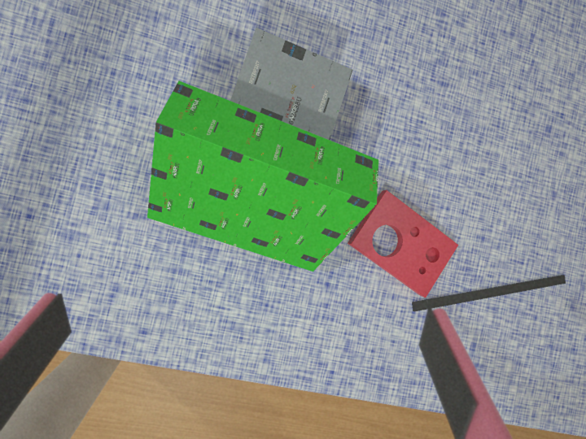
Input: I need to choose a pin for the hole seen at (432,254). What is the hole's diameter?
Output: 1.7 cm
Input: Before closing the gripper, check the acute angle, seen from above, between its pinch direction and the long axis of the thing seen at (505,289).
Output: 10 deg
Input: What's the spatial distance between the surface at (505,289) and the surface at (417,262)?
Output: 12.5 cm
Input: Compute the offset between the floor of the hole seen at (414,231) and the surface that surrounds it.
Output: 0.5 cm
